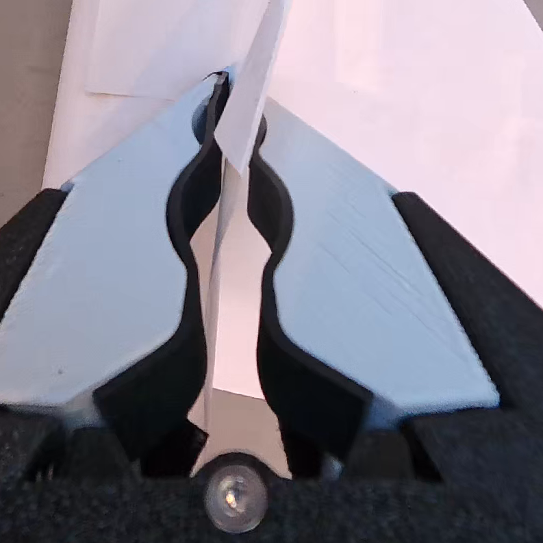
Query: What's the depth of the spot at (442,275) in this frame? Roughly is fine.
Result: 8 centimetres
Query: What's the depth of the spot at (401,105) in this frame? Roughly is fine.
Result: 15 centimetres
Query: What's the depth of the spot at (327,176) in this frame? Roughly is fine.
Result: 10 centimetres
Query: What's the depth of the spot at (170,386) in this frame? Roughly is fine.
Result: 8 centimetres
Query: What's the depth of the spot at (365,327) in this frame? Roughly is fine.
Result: 8 centimetres
